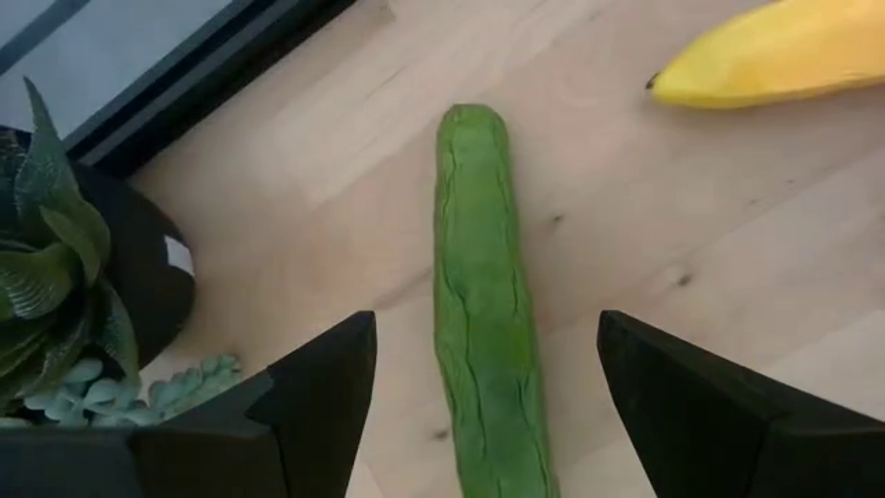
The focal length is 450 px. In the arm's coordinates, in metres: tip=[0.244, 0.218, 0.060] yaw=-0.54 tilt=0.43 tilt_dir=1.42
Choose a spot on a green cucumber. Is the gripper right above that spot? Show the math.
Green cucumber: pixel (484, 318)
Where the gripper would land: (496, 317)
Gap right in the picture ≈ -0.004 m
Gap up in the picture ≈ 0.000 m
Picture right, in the arm's axes = (cos(yaw), sin(yaw)) = (cos(-0.54), sin(-0.54)) = (0.858, -0.514)
Picture up, in the arm's axes = (-sin(yaw), cos(yaw)) = (0.514, 0.858)
Move = gap right × picture right + gap up × picture up = -0.004 × (0.858, -0.514) + 0.000 × (0.514, 0.858) = (-0.003, 0.002) m
Target = tip + move = (0.244, 0.218) + (-0.003, 0.002) = (0.241, 0.220) m
Distance to move = √((-0.003)² + 0.002²) = 0.004 m
Lined up (within 0.02 m)? 0.004 < 0.02, so yes
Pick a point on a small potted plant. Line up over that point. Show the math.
Small potted plant: pixel (69, 278)
Where the gripper would land: (496, 317)
Gap right in the picture ≈ -0.120 m
Gap up in the picture ≈ 0.013 m
Picture right, in the arm's axes = (cos(yaw), sin(yaw)) = (cos(-0.54), sin(-0.54)) = (0.858, -0.514)
Picture up, in the arm's axes = (-sin(yaw), cos(yaw)) = (0.514, 0.858)
Move = gap right × picture right + gap up × picture up = -0.120 × (0.858, -0.514) + 0.013 × (0.514, 0.858) = (-0.096, 0.073) m
Target = tip + move = (0.244, 0.218) + (-0.096, 0.073) = (0.148, 0.291) m
Distance to move = √((-0.096)² + 0.073²) = 0.121 m
Lined up before moving (within 0.02 m)? 0.121 ≥ 0.02, so no
